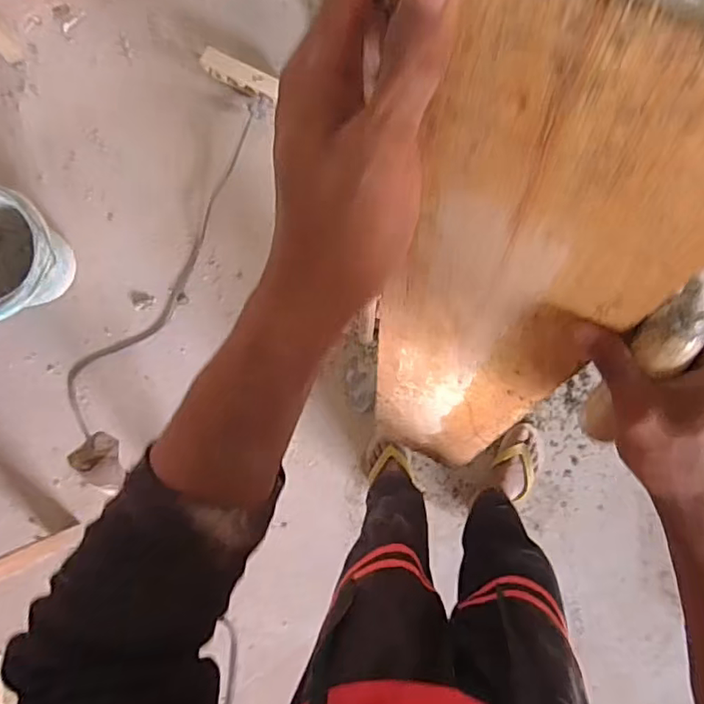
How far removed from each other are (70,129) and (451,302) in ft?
4.163

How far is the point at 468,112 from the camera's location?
0.194 m

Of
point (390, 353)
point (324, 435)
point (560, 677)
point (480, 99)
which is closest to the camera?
point (480, 99)

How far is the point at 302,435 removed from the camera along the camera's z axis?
4.182ft

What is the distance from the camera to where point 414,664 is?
0.580 meters

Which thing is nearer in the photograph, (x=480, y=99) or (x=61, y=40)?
(x=480, y=99)

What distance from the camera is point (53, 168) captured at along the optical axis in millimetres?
1332

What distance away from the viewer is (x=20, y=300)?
1.215 metres

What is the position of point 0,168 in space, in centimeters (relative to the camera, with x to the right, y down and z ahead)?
(-80.6, -44.0, 141.9)

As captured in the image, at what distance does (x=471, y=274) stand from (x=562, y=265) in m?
0.059

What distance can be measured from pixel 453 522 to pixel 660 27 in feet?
3.987

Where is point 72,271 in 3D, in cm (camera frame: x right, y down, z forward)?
(-62.4, -19.3, 137.5)

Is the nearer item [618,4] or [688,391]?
[618,4]

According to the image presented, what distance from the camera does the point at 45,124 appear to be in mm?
1328

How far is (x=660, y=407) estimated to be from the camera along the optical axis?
0.260m

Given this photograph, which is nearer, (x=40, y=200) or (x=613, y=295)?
(x=613, y=295)

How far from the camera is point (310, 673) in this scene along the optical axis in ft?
1.904

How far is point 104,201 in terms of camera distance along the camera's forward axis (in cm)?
135.0

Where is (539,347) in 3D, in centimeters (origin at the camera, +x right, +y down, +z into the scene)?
(12.5, -0.3, 34.1)

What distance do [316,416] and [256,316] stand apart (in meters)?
1.080

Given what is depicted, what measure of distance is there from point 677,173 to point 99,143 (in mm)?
1387

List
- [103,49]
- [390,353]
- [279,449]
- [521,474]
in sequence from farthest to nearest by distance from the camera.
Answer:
[103,49], [521,474], [390,353], [279,449]

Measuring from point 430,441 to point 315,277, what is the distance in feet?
1.945
